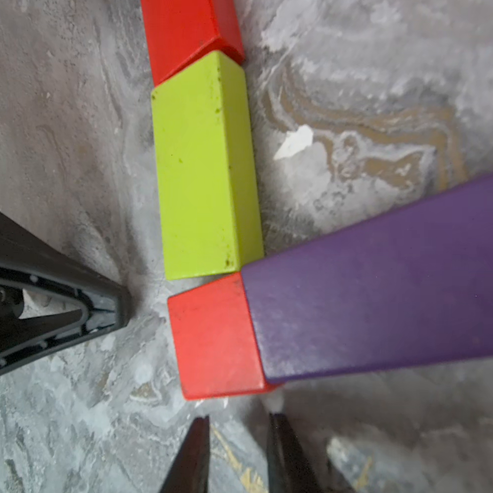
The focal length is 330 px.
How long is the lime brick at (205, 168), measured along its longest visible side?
6 cm.
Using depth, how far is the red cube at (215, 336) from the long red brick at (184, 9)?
9 cm.
